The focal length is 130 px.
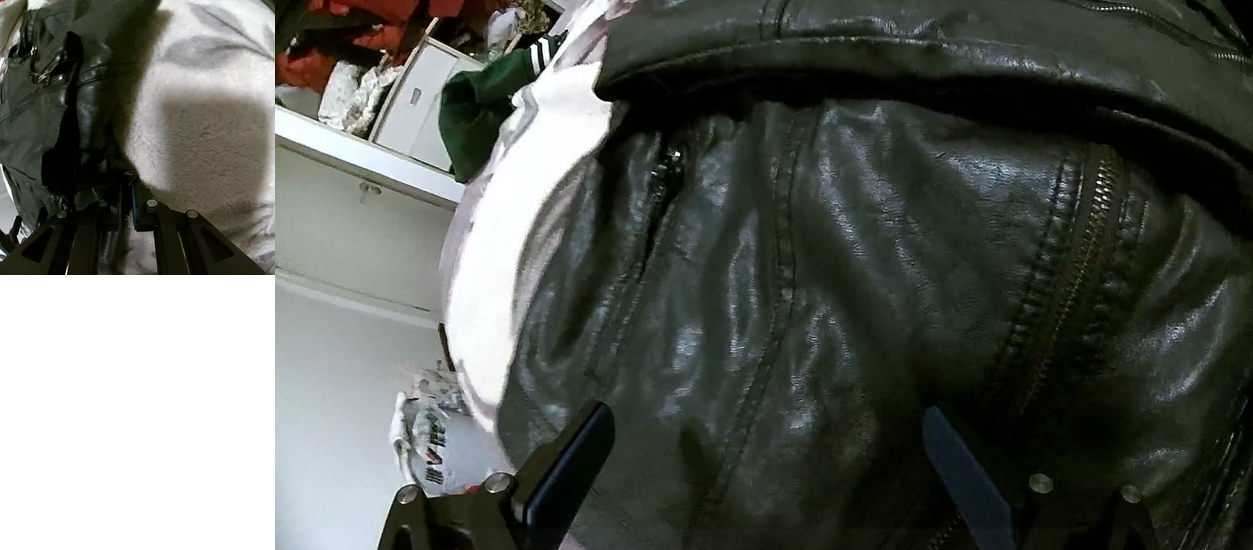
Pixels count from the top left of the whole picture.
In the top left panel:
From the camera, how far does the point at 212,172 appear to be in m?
0.07

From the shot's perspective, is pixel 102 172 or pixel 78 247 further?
pixel 102 172

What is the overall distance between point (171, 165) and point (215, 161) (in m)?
0.03

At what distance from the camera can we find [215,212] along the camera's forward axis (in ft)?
0.23

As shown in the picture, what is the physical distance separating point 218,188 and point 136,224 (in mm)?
57

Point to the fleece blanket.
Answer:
(213, 74)

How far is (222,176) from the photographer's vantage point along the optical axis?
0.07 metres

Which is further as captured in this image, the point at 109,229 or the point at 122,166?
the point at 122,166

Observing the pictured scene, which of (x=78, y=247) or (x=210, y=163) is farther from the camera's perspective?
(x=210, y=163)

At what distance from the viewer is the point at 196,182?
0.249 feet

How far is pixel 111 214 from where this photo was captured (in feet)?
0.22

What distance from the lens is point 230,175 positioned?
65mm

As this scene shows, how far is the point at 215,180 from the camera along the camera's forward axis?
7.0cm

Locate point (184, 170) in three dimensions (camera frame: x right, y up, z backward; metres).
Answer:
(0.031, -0.021, -0.079)

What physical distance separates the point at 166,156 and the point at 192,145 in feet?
0.06

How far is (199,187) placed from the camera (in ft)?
0.25

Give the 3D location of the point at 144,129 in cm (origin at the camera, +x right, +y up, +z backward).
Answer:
(0.5, 0.5, -8.9)
